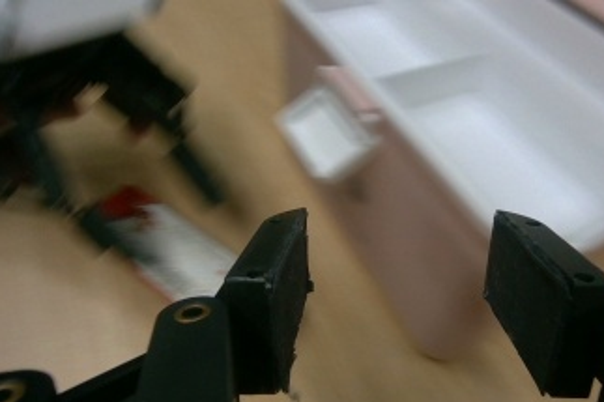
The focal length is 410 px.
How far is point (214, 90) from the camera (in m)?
0.36
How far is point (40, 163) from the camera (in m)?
0.17
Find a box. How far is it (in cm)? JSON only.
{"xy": [475, 107], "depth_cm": 22.1}
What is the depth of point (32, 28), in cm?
16.3
